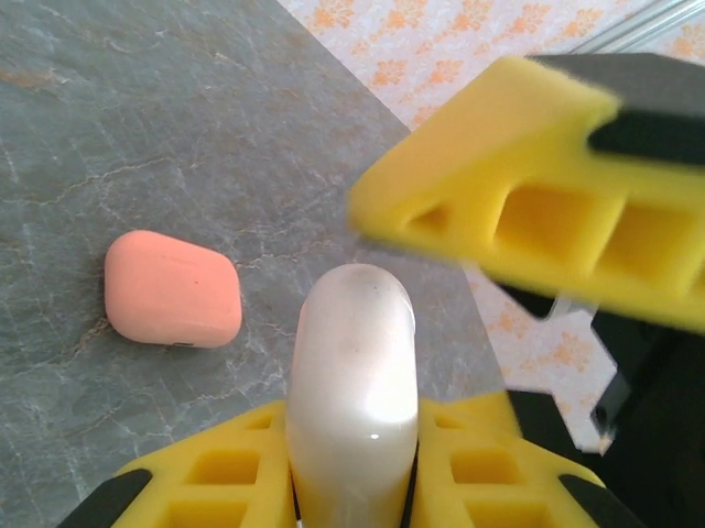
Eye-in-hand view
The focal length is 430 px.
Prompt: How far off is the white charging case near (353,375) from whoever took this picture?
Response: about 2.4 in

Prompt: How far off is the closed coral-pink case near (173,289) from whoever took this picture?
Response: about 6.5 in

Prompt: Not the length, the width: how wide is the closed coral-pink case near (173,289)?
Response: about 2.3 in

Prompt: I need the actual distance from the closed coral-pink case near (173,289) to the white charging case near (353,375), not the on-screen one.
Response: about 4.9 in

